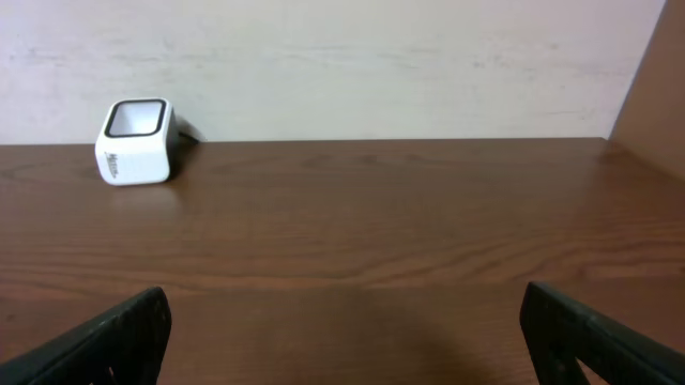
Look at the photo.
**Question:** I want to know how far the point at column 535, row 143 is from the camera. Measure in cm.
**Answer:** 59.6

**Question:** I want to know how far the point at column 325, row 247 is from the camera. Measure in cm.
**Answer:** 36.5

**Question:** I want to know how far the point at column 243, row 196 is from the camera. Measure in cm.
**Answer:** 45.2

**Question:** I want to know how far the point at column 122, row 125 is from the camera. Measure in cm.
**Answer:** 47.4

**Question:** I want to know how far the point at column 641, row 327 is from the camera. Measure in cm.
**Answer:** 27.7

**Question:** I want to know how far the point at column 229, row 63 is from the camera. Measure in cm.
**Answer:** 52.4

